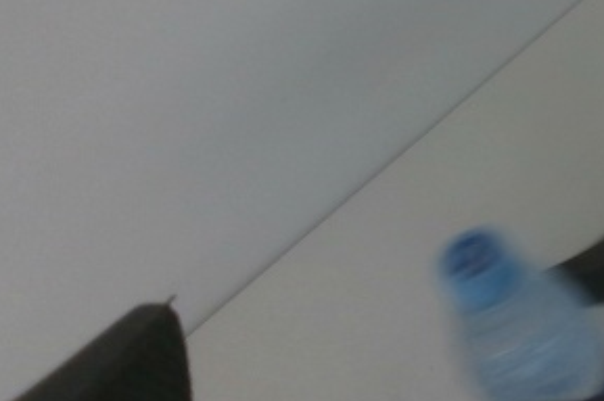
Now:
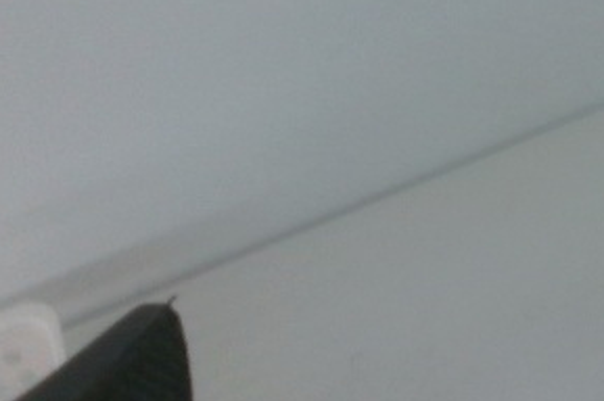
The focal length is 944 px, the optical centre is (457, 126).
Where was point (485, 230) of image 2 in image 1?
[340, 316]
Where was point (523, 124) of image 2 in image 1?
[349, 188]
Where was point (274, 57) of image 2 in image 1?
[43, 233]
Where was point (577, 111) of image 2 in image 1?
[401, 155]
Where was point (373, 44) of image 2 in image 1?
[149, 180]
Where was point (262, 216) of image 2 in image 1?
hidden
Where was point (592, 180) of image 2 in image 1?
[432, 226]
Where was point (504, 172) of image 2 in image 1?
[344, 245]
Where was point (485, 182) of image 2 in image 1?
[328, 262]
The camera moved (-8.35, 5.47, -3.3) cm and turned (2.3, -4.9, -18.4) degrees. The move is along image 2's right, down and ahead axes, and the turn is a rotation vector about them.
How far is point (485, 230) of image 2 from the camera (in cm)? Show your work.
In image 1: (340, 316)
Lens distortion: small
Corrected for the turn = (340, 316) rotated by (-2.3, 4.9, 18.4) degrees = (360, 319)
Disparity in x = 360 - 485 = -125 px
Pixels from centre = 360 - 457 = -97 px
Depth = (focal length * move right - pixels from centre * move ahead) / disparity = (944 * (-8.35) - (-97) * (-3.3)) / (-125) = (-7882.4 - 320.1) / (-125) = -8202.5 / (-125) = 65.6 cm
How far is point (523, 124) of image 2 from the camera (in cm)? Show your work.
In image 1: (349, 188)
Lens distortion: small
Corrected for the turn = (349, 188) rotated by (-2.3, 4.9, 18.4) degrees = (409, 201)
Disparity in x = 409 - 523 = -114 px
Pixels from centre = 409 - 457 = -48 px
Depth = (focal length * move right - pixels from centre * move ahead) / disparity = (944 * (-8.35) - (-48) * (-3.3)) / (-114) = (-7882.4 - 158.4) / (-114) = -8040.8 / (-114) = 70.5 cm
